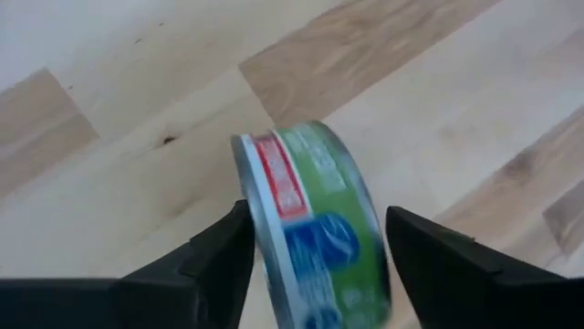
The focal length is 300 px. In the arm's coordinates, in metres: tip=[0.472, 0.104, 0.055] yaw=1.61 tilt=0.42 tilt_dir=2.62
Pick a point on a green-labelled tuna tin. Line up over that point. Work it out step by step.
Green-labelled tuna tin: at (305, 191)
Going straight down, the gripper lands at: (325, 217)
Offset right in the picture ~ -0.015 m
Offset up in the picture ~ 0.012 m
Picture right, in the arm's axes = (cos(yaw), sin(yaw)) = (cos(1.61), sin(1.61)) = (-0.039, 0.999)
Picture up, in the arm's axes = (-sin(yaw), cos(yaw)) = (-0.999, -0.039)
Move = offset right * picture right + offset up * picture up = -0.015 * (-0.039, 0.999) + 0.012 * (-0.999, -0.039) = (-0.011, -0.015) m
New position = tip + move = (0.472, 0.104) + (-0.011, -0.015) = (0.461, 0.089) m
Distance to move = sqrt((-0.011)**2 + (-0.015)**2) = 0.019 m
Lined up to begin with (within 0.02 m)? 0.019 < 0.02, so yes
